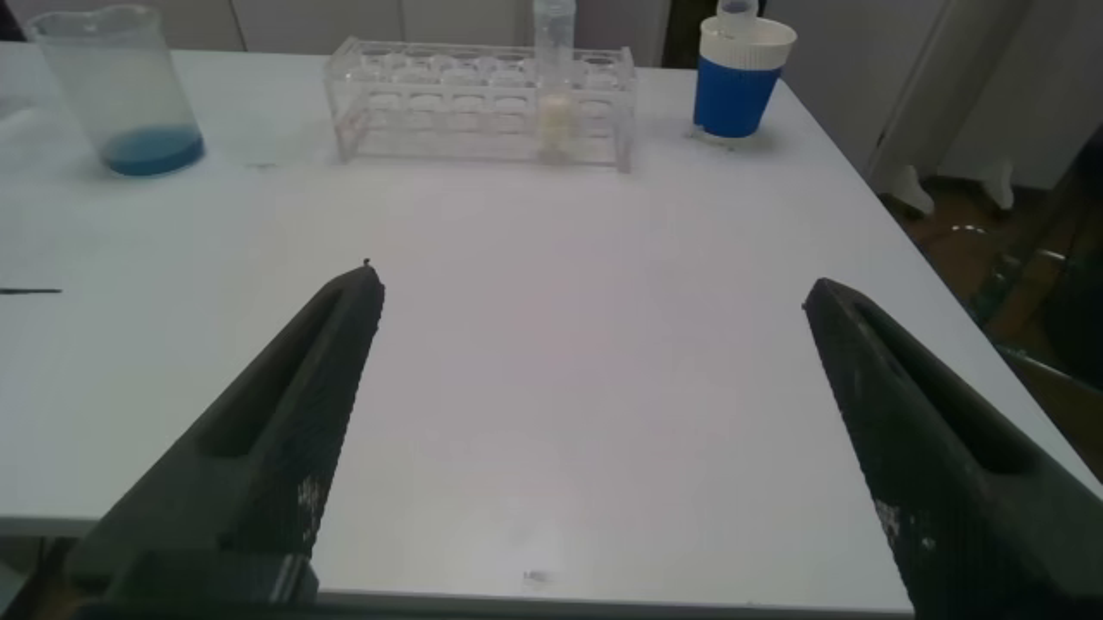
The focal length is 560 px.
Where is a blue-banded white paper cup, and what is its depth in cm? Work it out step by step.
Location: (741, 62)
Endpoints: (740, 136), (748, 37)
Size in the image = √((748 - 740)² + (136 - 37)²) = 99 px
Physical size ≈ 8.2 cm
Distance from the camera = focal length · physical size / size in the image = 560 · 8.2 / 99 = 46.4 cm
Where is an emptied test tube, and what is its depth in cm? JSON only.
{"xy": [560, 74], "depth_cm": 43.4}
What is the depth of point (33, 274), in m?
0.35
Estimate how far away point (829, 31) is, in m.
1.36
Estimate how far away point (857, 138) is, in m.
1.50
